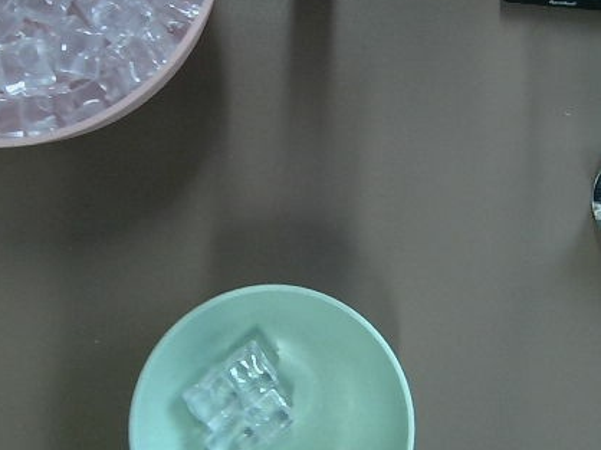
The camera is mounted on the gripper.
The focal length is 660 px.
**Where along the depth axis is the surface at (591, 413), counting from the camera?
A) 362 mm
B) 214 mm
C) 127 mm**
A)

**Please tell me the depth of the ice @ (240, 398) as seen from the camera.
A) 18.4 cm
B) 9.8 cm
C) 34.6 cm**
C)

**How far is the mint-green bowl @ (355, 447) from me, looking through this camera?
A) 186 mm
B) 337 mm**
B)

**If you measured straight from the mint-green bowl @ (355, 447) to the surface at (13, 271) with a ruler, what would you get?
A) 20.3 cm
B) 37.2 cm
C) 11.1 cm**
A)

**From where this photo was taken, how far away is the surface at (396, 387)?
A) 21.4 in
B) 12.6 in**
B)

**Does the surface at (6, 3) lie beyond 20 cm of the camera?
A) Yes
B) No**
A)

